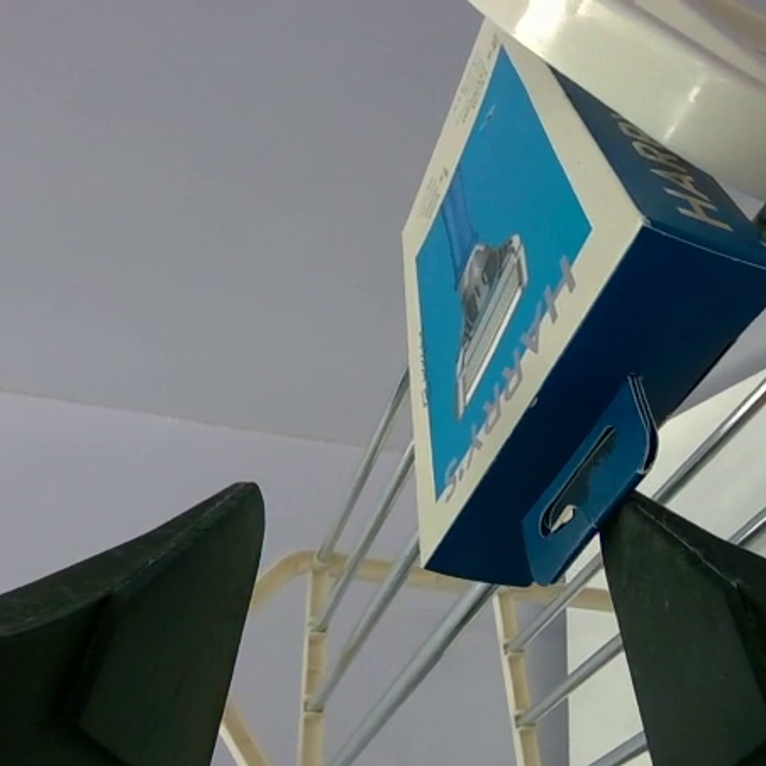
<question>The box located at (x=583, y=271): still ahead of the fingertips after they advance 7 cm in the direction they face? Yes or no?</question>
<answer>no</answer>
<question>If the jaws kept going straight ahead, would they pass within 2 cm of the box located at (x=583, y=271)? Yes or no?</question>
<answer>no</answer>
